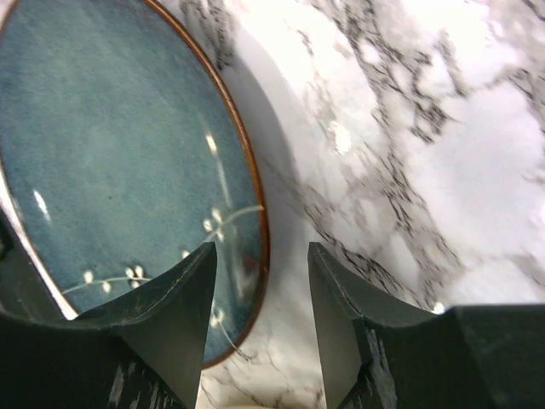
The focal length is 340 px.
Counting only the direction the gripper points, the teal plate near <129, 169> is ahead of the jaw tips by 5.7 cm.
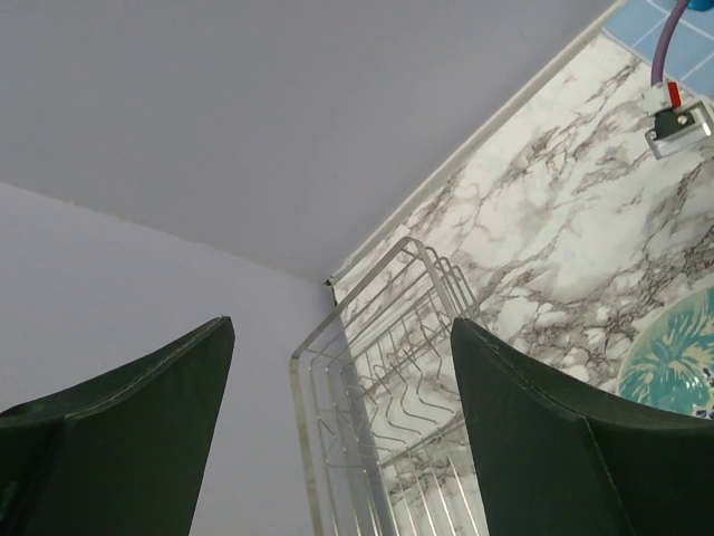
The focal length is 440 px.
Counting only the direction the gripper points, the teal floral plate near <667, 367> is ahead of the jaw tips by 10.4 cm.
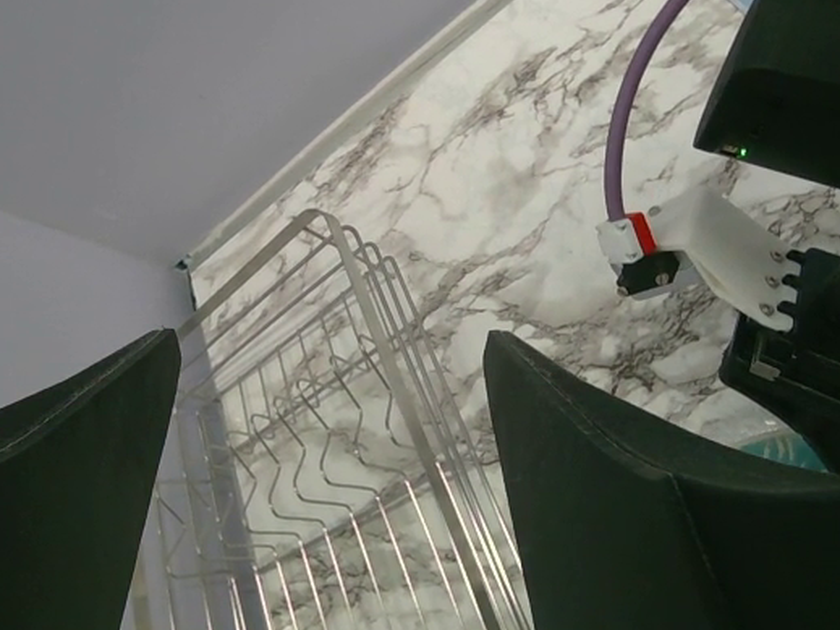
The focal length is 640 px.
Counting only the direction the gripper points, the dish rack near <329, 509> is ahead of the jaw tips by 9.9 cm.
